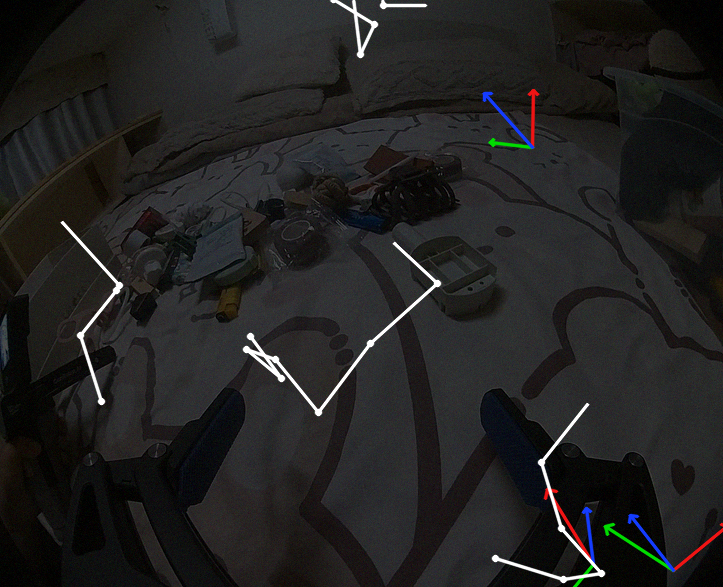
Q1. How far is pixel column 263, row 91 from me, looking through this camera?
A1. 27.7 in.

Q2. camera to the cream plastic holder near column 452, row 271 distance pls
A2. 7.7 in.

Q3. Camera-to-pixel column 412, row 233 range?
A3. 8.9 in.

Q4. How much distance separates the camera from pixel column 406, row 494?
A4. 4.4 in.

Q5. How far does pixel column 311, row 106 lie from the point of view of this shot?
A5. 26.3 in.

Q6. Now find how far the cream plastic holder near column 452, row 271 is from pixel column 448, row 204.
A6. 4.6 in.

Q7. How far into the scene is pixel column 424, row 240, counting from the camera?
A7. 8.5 in.

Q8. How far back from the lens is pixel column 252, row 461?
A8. 5.2 in.

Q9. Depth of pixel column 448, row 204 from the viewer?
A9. 10.7 in.

